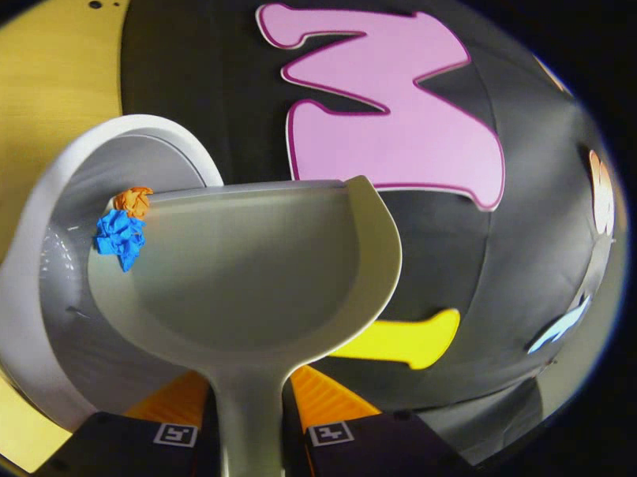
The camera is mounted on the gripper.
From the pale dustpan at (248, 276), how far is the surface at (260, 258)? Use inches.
0.6 inches

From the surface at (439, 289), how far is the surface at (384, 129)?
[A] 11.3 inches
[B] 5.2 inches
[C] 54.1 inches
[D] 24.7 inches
[A] 11.3 inches

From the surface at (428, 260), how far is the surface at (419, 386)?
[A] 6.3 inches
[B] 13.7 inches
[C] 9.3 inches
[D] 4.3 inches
[B] 13.7 inches

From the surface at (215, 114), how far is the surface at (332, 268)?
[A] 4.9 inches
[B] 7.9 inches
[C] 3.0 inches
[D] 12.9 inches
[D] 12.9 inches

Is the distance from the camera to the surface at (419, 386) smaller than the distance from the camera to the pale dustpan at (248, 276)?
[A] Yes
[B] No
[B] No

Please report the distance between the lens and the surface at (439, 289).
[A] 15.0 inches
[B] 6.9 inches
[A] 15.0 inches

